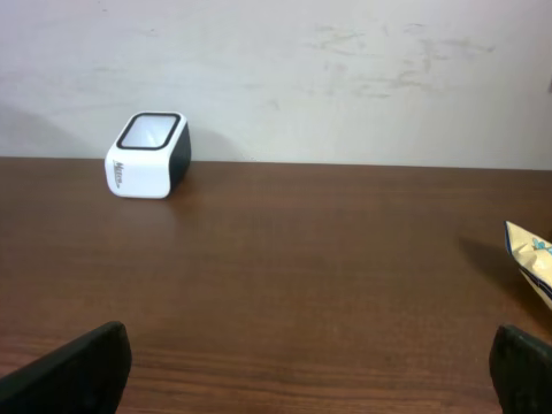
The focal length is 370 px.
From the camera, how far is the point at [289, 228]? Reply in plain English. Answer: The point at [289, 228] is at a depth of 456 millimeters.
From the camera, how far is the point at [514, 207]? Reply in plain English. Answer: The point at [514, 207] is at a depth of 472 millimeters.
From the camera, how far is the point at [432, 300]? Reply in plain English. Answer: The point at [432, 300] is at a depth of 336 millimeters.
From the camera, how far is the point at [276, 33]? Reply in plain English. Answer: The point at [276, 33] is at a depth of 544 millimeters.
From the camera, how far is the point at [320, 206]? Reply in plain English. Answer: The point at [320, 206] is at a depth of 498 millimeters.
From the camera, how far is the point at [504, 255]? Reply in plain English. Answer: The point at [504, 255] is at a depth of 387 millimeters.
